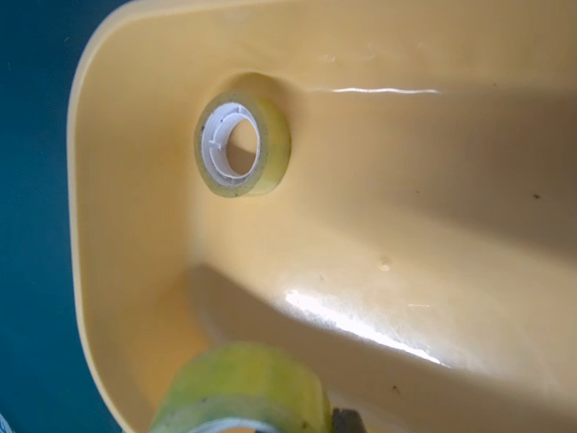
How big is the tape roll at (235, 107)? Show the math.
Physical span ≈ 4.4 cm
Opposite edges: (194, 144), (290, 144)
Apparent span = 290 − 194 = 96 px
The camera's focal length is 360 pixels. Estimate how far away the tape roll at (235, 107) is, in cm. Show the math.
Distance = focal length × physical span ÷ apparent span = 360 × 4.4 ÷ 96 = 16.5 cm
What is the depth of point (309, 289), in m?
0.17
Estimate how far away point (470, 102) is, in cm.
12.4
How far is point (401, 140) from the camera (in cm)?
13.8
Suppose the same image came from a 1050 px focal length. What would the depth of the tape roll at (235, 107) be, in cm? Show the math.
Distance = focal length × physical span ÷ apparent span = 1050 × 4.4 ÷ 96 = 48.1 cm
